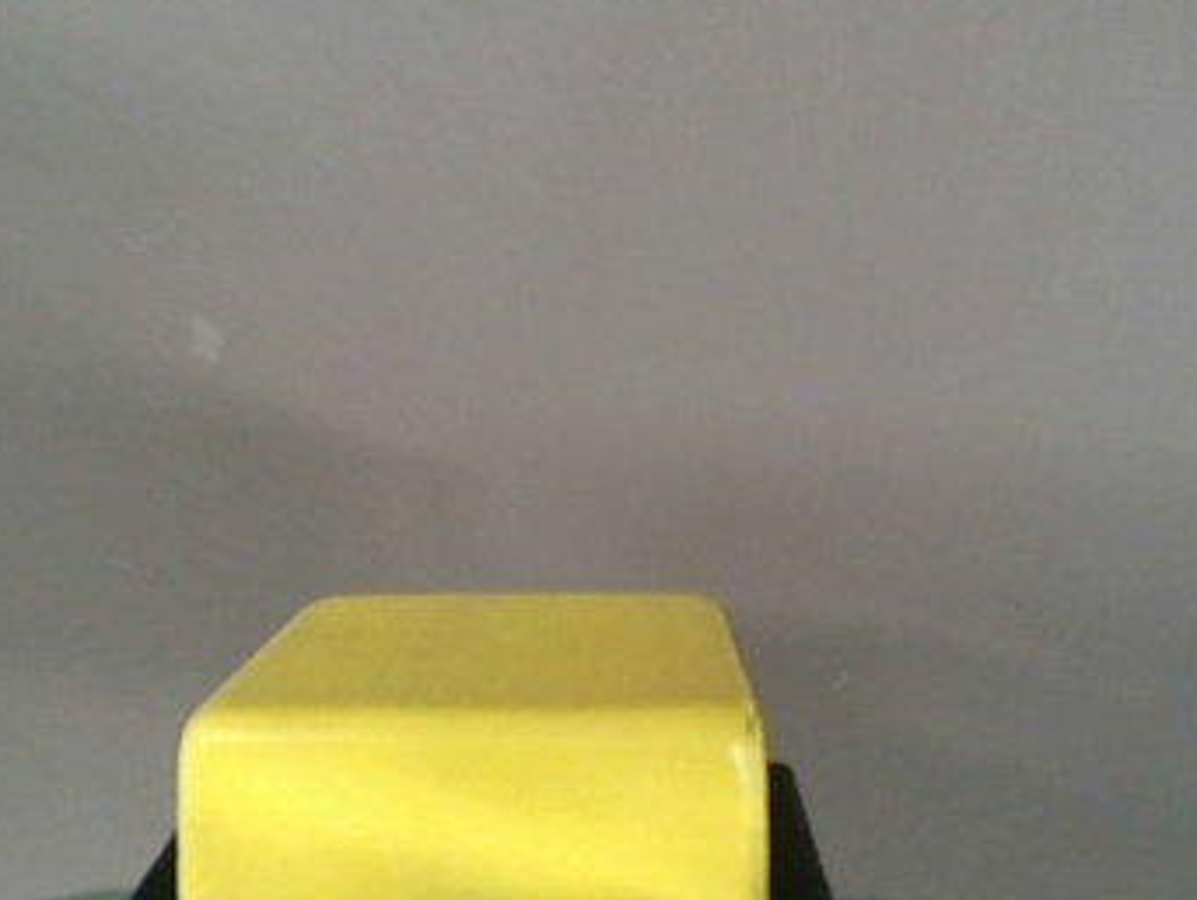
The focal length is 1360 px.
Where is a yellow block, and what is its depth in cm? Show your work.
Location: (474, 814)
Opposite edges: (180, 887), (764, 887)
Apparent size = 764 − 180 = 584 px
Real size ≈ 4.9 cm
Distance from the camera = focal length × real size / apparent size = 1360 × 4.9 / 584 = 11.4 cm
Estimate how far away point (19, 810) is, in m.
0.251
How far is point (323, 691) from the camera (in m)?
0.121
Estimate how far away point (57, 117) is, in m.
0.230
